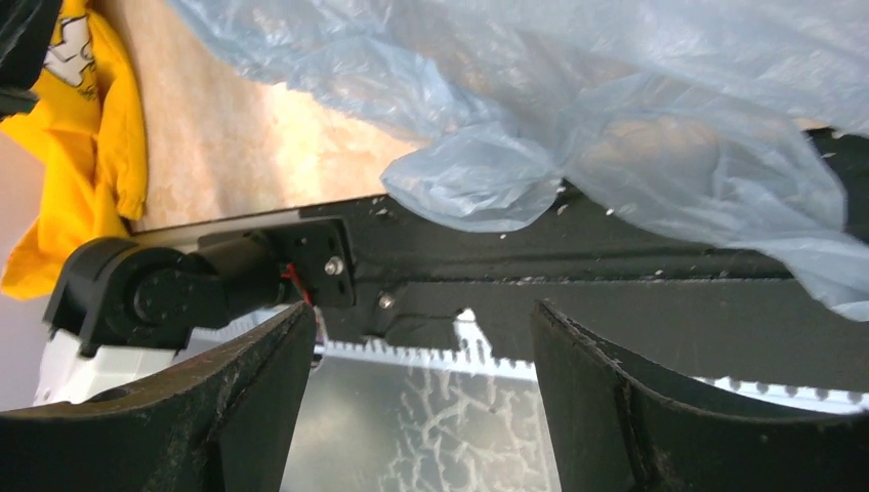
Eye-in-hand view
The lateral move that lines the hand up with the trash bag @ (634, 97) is 4 in to the right.
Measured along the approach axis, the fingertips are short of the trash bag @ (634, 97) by 4 in.
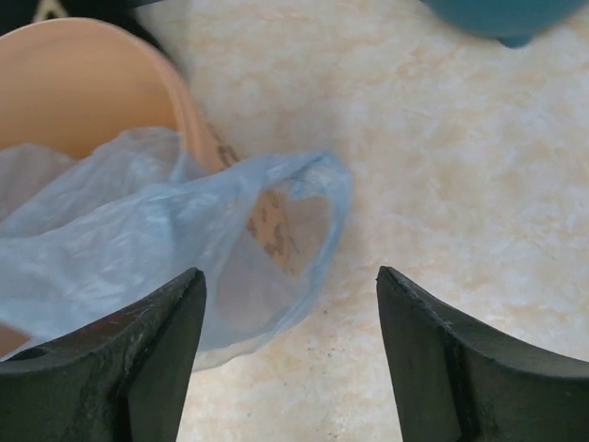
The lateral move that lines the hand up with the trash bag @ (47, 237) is 5 in to the left.
